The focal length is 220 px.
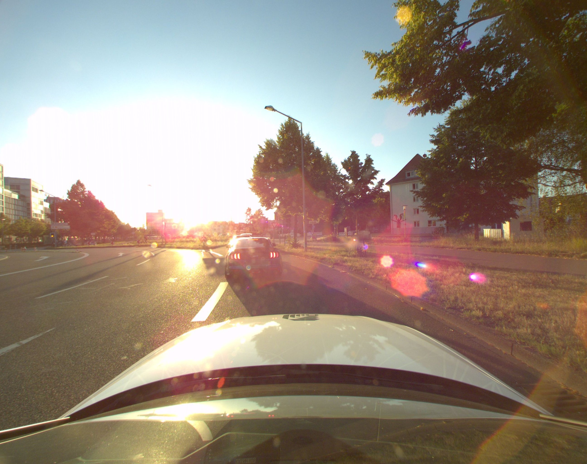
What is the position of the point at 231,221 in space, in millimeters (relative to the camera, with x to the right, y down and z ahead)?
(-11705, -1528, 38855)

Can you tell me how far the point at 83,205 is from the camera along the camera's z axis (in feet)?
165

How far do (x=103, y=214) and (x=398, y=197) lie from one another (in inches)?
2740

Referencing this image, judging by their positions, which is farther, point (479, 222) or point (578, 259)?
point (479, 222)

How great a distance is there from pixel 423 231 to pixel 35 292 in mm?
52996

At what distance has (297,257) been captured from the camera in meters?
13.3

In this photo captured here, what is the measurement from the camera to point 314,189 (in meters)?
19.2

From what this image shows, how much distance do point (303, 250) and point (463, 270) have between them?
10525 mm

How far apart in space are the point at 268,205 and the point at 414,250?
44.8ft

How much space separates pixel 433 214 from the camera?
15884 mm

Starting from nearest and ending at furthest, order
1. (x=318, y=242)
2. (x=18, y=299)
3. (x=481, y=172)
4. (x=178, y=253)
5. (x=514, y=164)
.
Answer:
(x=18, y=299), (x=514, y=164), (x=481, y=172), (x=178, y=253), (x=318, y=242)

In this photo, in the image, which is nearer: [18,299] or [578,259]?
[18,299]

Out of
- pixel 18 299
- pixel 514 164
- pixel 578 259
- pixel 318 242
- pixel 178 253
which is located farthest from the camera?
pixel 318 242

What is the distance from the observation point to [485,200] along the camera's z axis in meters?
13.5

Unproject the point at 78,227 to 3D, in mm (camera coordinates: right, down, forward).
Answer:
(-49044, -621, 49051)

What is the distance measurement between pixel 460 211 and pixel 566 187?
30.3ft

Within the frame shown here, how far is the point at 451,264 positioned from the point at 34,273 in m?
16.5

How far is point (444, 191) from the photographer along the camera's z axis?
1586 centimetres

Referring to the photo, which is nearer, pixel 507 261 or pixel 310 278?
pixel 310 278

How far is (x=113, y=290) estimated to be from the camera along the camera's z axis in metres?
5.92

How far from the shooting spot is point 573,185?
13270 millimetres

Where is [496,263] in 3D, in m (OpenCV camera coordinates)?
(7.57, 1.22, 8.36)

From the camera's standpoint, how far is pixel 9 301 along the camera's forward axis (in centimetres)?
509
